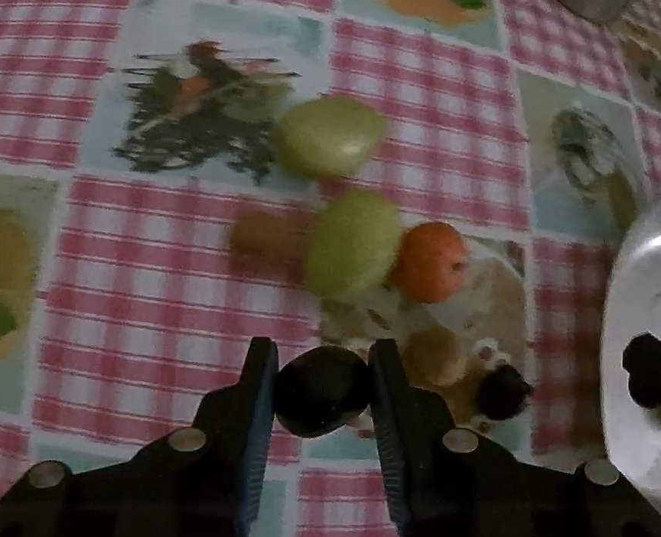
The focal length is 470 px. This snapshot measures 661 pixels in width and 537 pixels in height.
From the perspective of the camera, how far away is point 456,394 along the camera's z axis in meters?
0.223

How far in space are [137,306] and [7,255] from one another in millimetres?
73

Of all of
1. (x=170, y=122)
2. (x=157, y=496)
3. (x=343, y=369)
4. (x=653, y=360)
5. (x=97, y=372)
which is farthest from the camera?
(x=170, y=122)

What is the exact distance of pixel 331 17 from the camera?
257 millimetres

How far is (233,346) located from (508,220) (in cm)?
16.3

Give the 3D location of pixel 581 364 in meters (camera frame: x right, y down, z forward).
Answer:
(0.146, 0.059, 0.244)

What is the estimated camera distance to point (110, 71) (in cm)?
21.9

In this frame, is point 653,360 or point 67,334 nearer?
point 653,360

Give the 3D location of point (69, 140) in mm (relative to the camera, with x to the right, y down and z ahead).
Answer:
(-133, -63, 207)

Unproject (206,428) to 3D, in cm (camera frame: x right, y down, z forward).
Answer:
(-2.3, 3.1, 8.4)

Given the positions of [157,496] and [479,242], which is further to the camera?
[479,242]

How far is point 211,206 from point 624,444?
0.279 m

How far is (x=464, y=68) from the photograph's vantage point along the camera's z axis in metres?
0.271

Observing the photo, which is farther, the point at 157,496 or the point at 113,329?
the point at 113,329

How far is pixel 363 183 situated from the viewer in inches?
9.33

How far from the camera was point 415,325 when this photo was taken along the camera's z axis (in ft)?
0.744

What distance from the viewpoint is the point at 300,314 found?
21.6cm

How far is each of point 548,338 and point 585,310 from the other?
1.39 inches

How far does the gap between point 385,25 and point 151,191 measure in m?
0.175

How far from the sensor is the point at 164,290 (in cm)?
20.4

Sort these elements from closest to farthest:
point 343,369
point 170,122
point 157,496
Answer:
point 157,496 < point 343,369 < point 170,122

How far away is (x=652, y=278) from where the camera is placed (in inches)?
10.59

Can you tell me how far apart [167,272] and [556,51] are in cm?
30.8
